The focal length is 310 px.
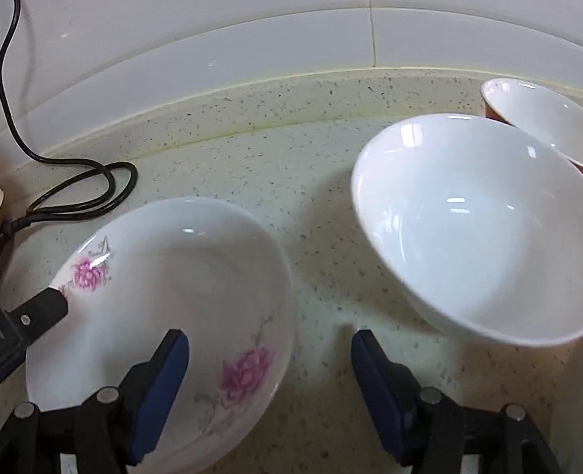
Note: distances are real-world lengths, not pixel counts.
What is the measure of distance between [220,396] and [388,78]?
244 mm

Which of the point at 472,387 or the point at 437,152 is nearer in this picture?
the point at 472,387

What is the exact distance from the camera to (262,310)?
0.429ft

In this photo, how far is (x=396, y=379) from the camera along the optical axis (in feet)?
0.259

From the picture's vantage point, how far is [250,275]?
5.55 inches

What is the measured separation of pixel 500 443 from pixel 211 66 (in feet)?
0.920

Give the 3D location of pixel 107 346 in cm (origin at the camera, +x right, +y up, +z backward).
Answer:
(-9.6, -5.6, -13.4)

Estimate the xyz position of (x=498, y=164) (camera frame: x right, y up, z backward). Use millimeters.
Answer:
(99, 36, -121)

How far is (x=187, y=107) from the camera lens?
235 mm

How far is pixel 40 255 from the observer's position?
0.200 m

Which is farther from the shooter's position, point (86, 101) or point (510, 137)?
point (86, 101)

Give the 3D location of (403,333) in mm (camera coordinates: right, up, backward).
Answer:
(49, -40, -122)

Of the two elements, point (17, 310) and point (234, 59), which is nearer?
point (17, 310)

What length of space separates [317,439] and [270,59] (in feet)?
0.820

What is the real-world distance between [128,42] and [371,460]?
0.312m

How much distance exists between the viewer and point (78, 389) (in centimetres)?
11.3

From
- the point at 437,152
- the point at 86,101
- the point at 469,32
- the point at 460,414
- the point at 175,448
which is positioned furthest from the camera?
the point at 86,101

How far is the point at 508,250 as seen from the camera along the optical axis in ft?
0.414

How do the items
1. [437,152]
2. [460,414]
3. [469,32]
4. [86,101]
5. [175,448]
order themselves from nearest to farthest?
[460,414] → [175,448] → [437,152] → [469,32] → [86,101]

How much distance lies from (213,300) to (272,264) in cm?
3.6

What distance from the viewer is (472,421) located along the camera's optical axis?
2.46 inches

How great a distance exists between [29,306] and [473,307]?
206mm

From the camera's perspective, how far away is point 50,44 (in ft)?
0.571
